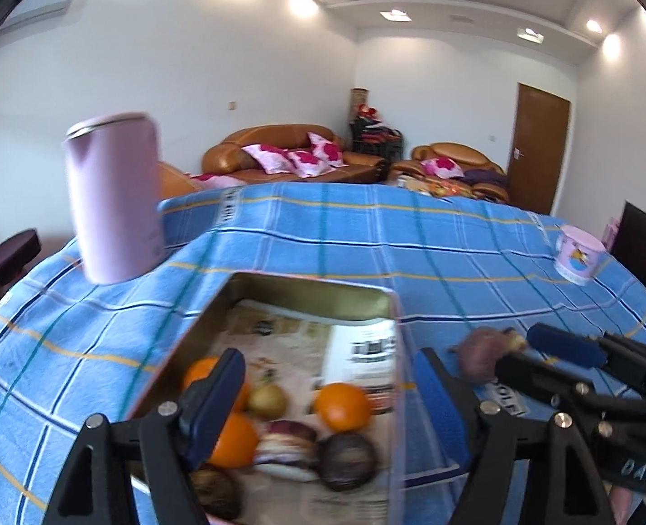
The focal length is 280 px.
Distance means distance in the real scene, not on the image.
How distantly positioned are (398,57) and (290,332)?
15.592 ft

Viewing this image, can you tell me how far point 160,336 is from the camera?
0.218 meters

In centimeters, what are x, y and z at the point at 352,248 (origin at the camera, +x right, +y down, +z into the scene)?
(4.2, -2.0, 38.9)

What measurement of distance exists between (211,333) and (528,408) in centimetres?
27.9

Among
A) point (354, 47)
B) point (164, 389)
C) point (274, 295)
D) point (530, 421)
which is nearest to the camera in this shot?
point (530, 421)

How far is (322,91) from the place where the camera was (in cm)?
334.0

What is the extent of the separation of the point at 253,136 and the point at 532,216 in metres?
2.509

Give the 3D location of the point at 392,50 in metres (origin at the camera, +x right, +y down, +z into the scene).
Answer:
(1.079, -3.441, 3.384)

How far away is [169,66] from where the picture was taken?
161.4cm

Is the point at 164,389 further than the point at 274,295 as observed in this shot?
No

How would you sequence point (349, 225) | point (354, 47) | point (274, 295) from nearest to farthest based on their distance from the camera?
point (274, 295), point (349, 225), point (354, 47)

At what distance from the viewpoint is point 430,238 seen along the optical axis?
41.5cm

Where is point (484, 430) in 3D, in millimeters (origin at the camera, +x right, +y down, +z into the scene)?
(47, 48, 60)

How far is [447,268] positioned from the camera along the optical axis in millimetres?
360

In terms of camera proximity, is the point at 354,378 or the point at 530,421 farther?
the point at 354,378

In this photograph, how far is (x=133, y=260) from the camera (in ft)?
0.991

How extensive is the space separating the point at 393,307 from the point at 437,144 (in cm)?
400.6

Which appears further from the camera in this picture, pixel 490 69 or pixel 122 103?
pixel 490 69

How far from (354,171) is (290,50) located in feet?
5.793

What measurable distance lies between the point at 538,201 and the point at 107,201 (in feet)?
15.272

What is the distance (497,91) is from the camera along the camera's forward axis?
289.5cm

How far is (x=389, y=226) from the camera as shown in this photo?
423 mm

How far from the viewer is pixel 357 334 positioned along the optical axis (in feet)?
0.792
